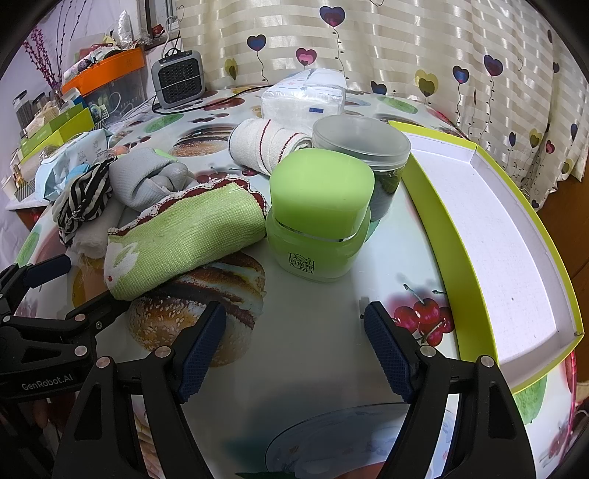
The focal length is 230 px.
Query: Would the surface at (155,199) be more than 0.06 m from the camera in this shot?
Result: Yep.
